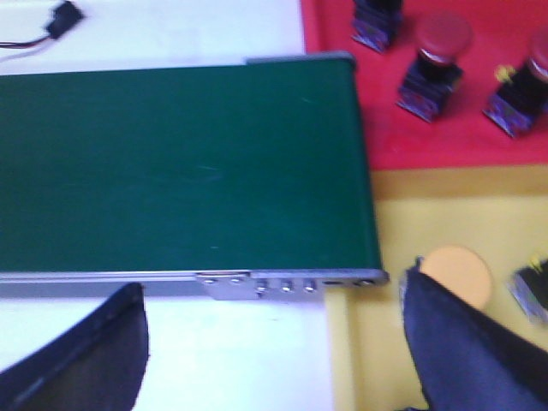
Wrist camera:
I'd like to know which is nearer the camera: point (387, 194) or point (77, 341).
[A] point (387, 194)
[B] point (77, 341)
B
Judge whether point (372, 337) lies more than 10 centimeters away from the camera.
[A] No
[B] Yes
B
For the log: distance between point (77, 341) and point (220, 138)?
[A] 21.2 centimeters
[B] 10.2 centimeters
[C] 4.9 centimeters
A
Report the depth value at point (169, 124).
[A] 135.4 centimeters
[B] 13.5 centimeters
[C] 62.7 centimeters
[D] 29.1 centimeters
D
